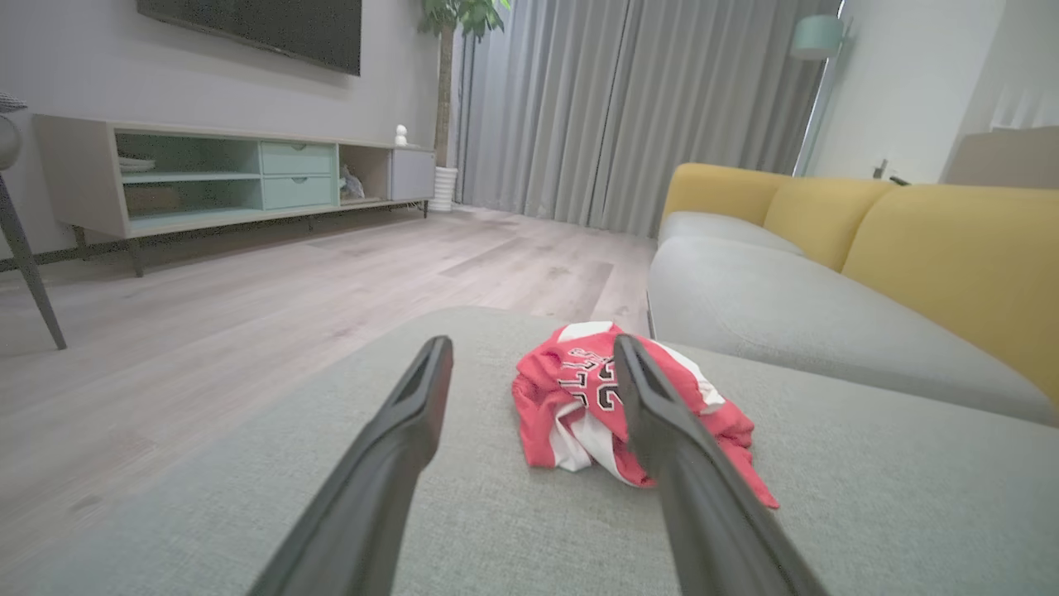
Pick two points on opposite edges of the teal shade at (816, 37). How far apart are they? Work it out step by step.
Physical span ~ 29.5 cm
Endpoints: (793, 37), (843, 37)
Apparent span = 843 - 793 = 50 px
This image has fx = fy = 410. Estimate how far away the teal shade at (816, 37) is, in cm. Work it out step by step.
Depth = focal length * physical span / apparent span = 410 * 29.5 / 50 = 241.9 cm
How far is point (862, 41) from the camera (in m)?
2.393
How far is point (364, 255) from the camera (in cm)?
195.4
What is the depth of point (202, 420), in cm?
76.7
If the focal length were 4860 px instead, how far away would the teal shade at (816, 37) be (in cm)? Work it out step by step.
Depth = focal length * physical span / apparent span = 4860 * 29.5 / 50 = 2867.4 cm
